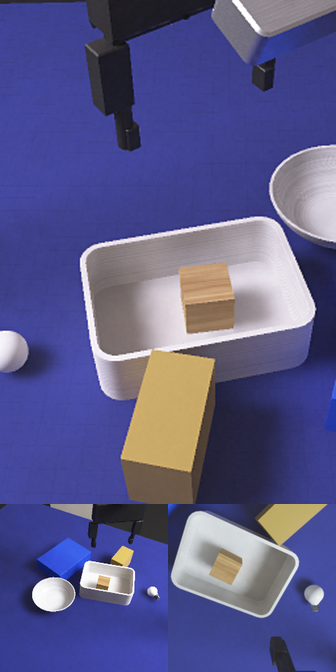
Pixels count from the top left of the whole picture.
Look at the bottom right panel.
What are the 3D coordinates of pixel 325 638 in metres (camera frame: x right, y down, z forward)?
(0.184, 0.128, 0.467)

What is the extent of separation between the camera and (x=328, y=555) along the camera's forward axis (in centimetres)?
38.0

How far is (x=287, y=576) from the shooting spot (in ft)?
1.10

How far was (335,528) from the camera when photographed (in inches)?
14.15

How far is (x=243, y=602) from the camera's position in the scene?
0.37 meters

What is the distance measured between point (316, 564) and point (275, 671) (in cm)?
31.0

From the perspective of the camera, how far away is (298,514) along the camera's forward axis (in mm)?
276

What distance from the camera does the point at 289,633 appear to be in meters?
0.45

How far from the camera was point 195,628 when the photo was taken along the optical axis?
1.419 ft

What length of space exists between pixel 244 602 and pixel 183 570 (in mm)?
140

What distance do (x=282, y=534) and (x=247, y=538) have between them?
89 mm

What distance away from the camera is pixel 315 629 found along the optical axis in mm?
453

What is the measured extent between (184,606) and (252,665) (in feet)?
0.80

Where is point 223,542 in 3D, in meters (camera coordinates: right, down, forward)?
(-0.055, -0.090, 0.352)
